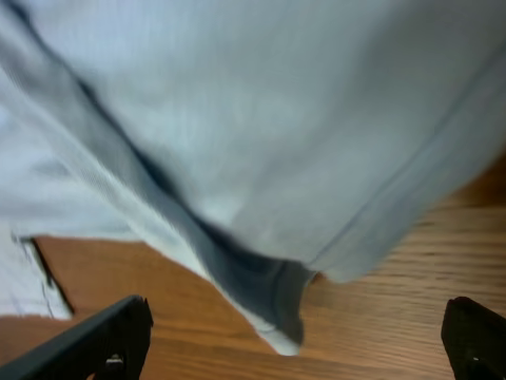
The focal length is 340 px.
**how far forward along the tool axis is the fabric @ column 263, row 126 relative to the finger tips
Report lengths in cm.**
5.3

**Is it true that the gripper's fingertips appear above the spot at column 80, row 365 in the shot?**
yes

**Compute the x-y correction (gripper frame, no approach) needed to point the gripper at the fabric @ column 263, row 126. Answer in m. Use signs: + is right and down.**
(-0.013, -0.039)

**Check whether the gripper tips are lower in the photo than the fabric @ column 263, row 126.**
yes

